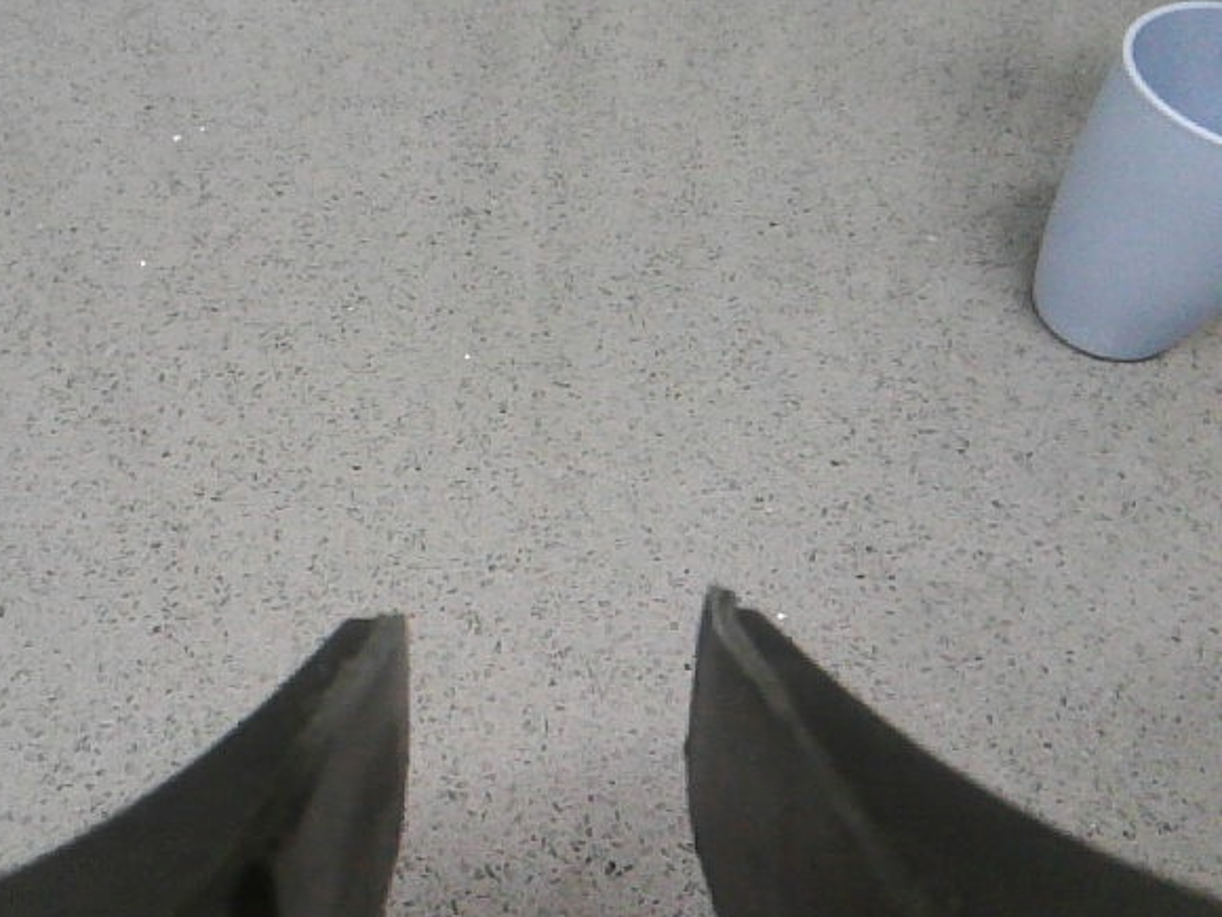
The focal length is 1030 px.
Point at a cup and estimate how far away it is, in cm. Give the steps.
Position in the image: (1130, 251)
Opposite edges: (1127, 34), (1127, 359)
Apparent size = 359 - 34 = 325 px
Actual size: about 11.5 cm
Distance from the camera = focal length * actual size / apparent size = 1030 * 11.5 / 325 = 36.4 cm
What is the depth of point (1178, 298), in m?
0.349
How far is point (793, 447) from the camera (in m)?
0.360
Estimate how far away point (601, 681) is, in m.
0.310
